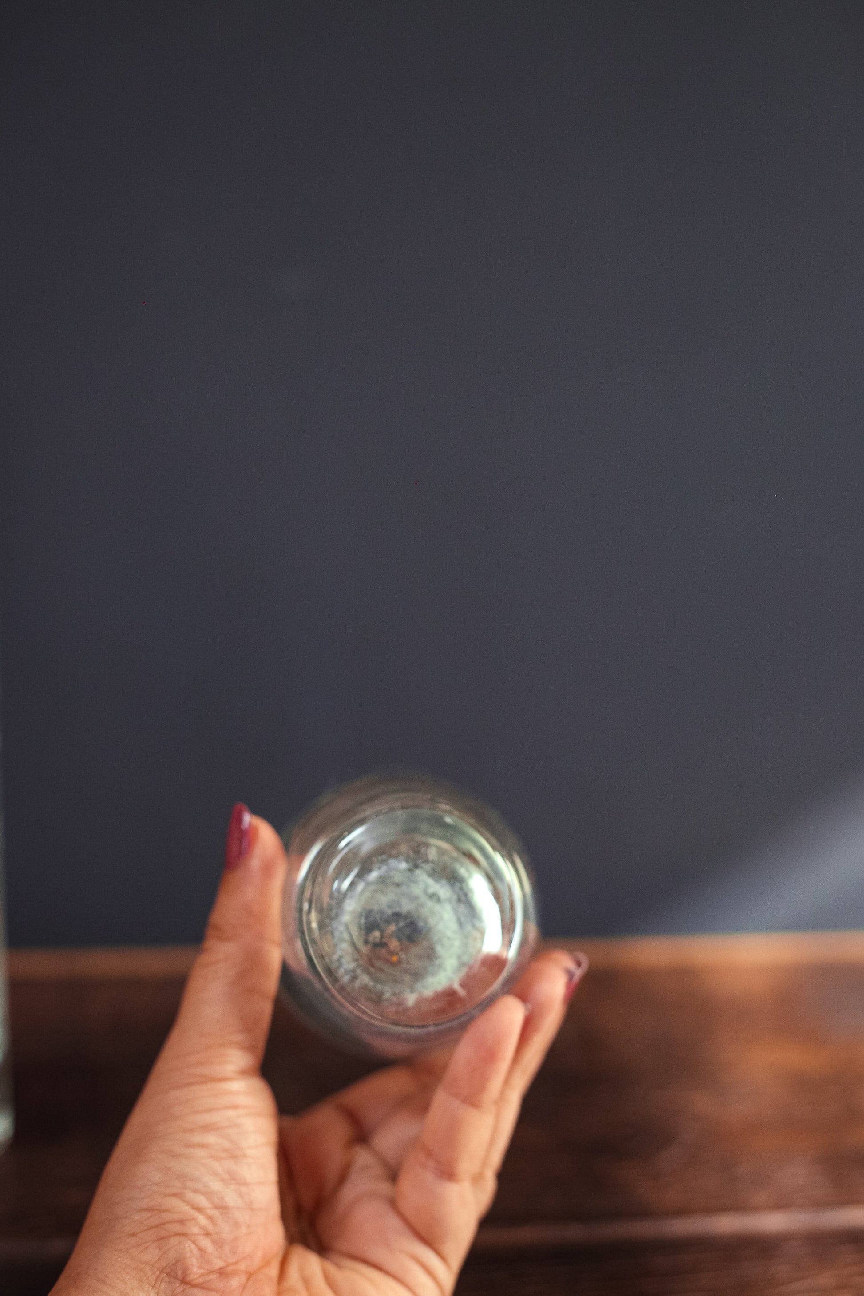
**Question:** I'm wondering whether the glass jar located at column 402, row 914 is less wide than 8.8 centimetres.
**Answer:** yes

